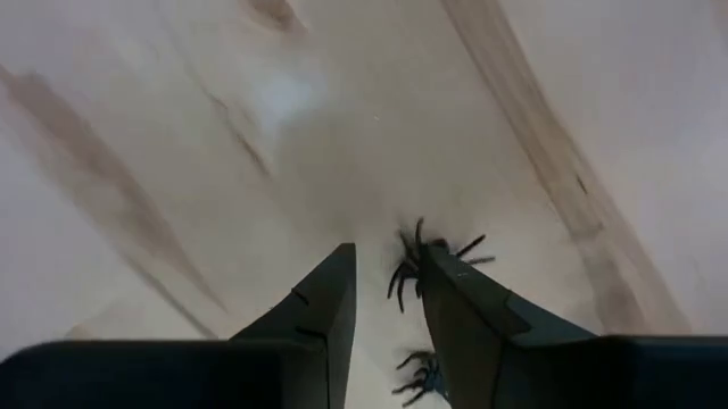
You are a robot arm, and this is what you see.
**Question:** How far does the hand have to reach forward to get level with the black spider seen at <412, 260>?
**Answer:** 0.8 cm.

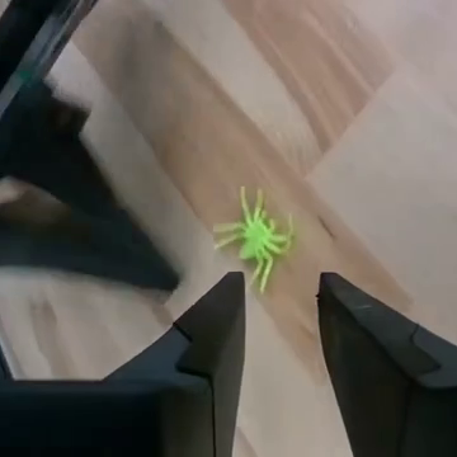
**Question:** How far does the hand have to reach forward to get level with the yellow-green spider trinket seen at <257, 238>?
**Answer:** 3.7 cm.

